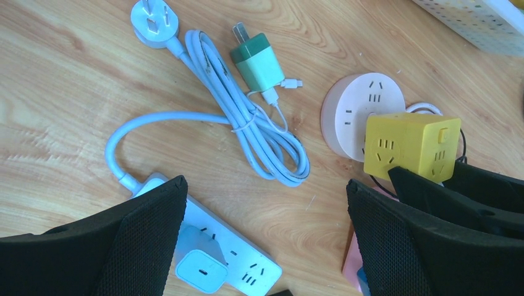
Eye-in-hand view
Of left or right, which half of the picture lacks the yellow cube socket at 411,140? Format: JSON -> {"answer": "left"}
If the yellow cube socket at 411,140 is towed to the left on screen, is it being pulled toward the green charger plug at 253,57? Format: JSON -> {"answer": "yes"}
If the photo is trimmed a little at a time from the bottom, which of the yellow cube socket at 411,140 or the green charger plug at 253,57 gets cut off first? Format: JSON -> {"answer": "the yellow cube socket"}
